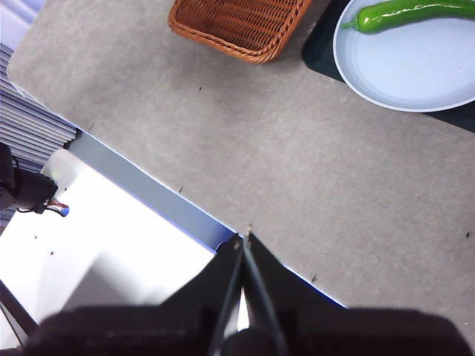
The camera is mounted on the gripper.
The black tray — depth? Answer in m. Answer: 0.449 m
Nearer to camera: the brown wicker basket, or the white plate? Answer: the white plate
